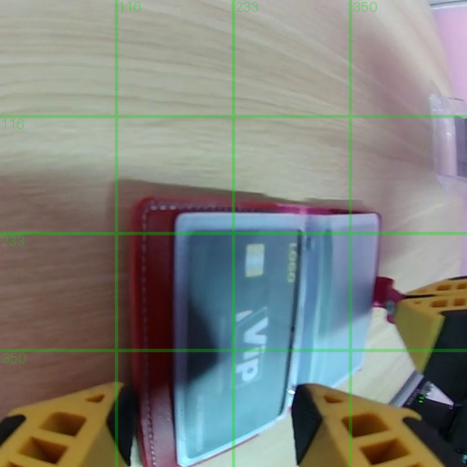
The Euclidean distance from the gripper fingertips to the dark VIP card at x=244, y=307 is 0.032 m.
